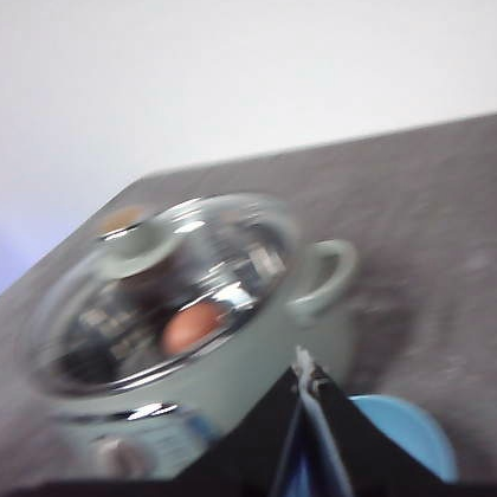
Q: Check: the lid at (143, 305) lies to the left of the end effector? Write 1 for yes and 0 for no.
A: 1
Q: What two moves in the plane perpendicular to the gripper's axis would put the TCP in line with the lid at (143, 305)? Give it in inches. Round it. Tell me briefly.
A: Move 6 in left and 6 in down.
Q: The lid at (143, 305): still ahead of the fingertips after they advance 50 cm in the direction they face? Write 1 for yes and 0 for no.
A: 0
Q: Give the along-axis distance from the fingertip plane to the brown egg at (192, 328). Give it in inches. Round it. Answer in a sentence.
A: Measured along the approach axis, the fingertips are short of the brown egg at (192, 328) by 11 in.
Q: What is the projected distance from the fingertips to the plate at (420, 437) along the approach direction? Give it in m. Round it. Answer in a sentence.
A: The remaining forward travel before the fingers are even with the plate at (420, 437) is 0.16 m.
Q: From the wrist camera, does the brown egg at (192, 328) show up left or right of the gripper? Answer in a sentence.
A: With the gripper as reference, the brown egg at (192, 328) sits to the left.
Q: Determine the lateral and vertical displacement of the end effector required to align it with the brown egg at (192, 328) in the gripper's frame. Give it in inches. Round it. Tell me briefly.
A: The gripper should go 4 in left and 5 in down.
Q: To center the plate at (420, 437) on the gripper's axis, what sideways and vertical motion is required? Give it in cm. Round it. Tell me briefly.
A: Shift 7 cm right and 14 cm down.
